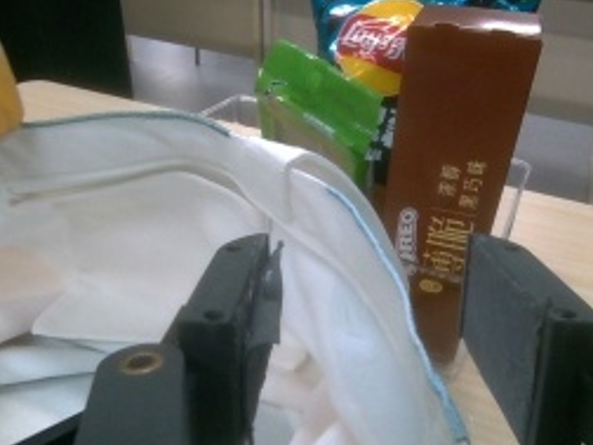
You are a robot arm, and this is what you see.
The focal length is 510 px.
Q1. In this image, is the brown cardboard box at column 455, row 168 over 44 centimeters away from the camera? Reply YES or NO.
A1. NO

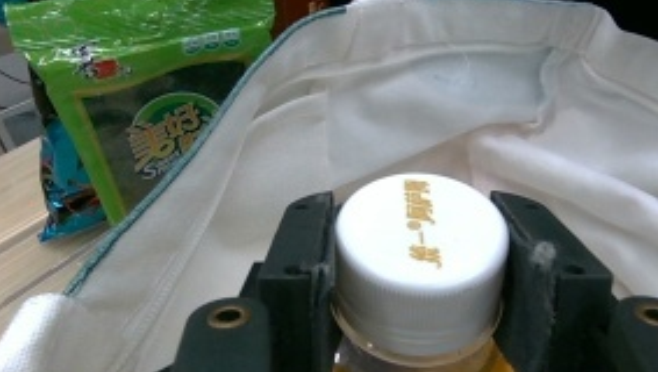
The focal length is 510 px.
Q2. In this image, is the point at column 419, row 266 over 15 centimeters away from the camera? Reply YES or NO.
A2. NO

